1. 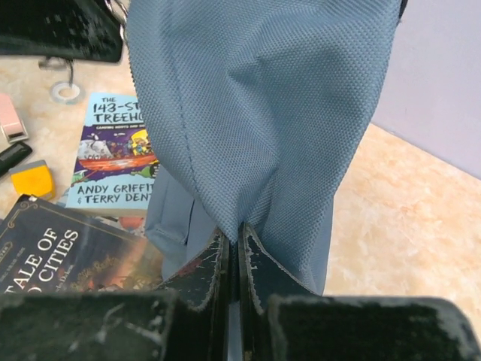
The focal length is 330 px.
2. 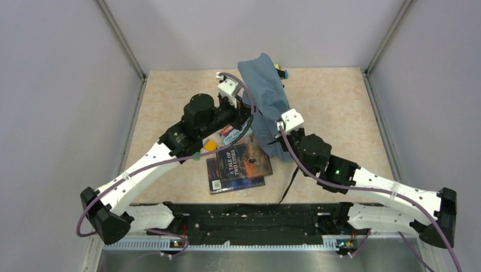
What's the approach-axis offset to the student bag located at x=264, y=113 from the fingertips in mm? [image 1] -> 28 mm
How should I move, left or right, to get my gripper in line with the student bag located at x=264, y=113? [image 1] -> Right
